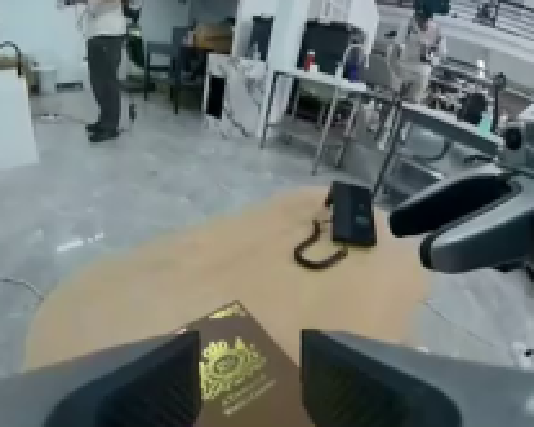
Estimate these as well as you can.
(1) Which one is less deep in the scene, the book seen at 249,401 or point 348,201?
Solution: The book seen at 249,401.
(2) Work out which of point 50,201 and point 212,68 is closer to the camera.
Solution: Point 50,201.
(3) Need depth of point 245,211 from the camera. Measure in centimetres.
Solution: 71 cm.
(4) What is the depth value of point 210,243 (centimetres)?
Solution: 58 cm.
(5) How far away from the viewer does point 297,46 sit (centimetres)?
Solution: 248 cm.
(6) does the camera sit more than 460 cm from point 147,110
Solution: No.
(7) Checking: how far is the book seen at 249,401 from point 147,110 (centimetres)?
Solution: 349 cm.
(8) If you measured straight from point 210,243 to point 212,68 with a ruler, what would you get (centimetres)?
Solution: 251 cm.
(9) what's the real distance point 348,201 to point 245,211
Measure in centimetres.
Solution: 29 cm.
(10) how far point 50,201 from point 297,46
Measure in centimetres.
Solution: 259 cm.
